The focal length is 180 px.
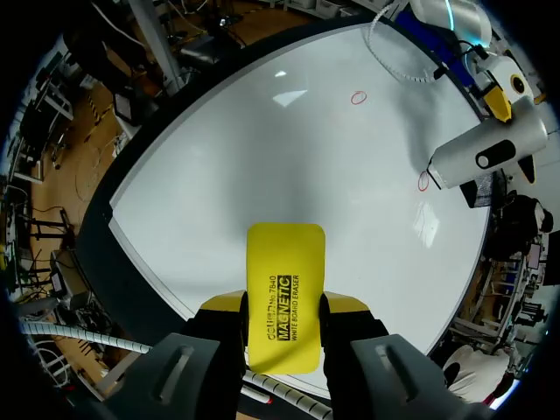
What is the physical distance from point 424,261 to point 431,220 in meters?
0.063

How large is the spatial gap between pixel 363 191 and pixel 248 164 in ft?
0.455

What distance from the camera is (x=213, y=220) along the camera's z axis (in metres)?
0.187

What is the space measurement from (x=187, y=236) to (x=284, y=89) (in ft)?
0.729

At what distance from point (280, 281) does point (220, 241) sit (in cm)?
10.9

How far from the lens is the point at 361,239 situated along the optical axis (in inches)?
7.96

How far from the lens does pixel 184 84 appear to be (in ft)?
2.175

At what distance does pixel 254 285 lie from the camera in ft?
0.319

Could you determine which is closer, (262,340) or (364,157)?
(262,340)

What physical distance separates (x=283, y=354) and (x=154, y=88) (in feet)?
4.802

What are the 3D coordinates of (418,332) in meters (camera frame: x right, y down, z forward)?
(0.229, 0.203, 0.202)

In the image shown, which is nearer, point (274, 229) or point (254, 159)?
point (274, 229)

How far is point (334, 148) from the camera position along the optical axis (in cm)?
20.8

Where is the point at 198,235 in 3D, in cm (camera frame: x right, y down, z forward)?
(-9.3, 2.3, 18.3)

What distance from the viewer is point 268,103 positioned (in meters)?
0.205

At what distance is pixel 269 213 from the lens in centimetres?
19.3

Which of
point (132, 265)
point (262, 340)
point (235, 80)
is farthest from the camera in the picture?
point (235, 80)

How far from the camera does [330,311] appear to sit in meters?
0.080

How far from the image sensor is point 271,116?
0.667 ft

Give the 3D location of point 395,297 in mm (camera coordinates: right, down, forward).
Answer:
(152, 114, 201)

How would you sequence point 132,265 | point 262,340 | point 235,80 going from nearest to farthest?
point 262,340 < point 132,265 < point 235,80

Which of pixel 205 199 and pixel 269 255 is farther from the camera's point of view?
pixel 205 199

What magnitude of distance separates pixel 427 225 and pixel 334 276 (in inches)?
6.60
